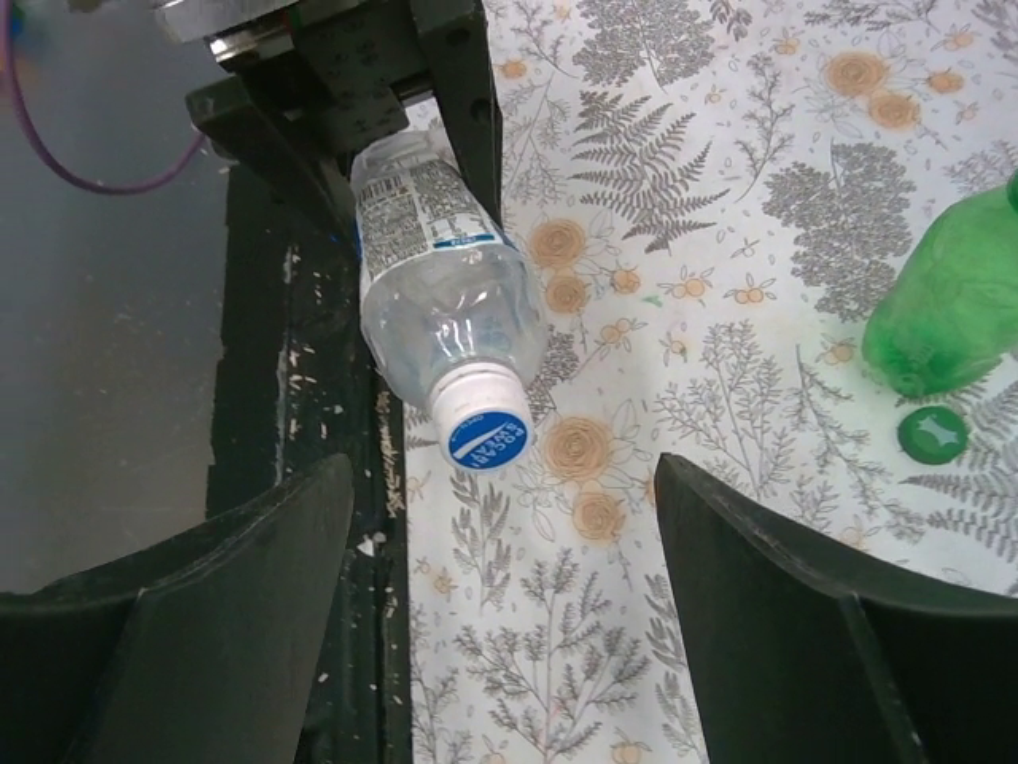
Input: From this vantage point, how far off is the green cap at x=931, y=433? Report lengths in cm.
Output: 32.2
Input: Can you see whether the green bottle at x=939, y=333 or the white cap at x=479, y=406 is farther from the camera?
Output: green bottle
Input: Planning a pinch grasp on the white cap at x=479, y=406: how wide is it? Report lengths in cm.
Output: 2.8
Input: Can I get the width of the green cap at x=931, y=433? Report lengths in cm.
Output: 3.2
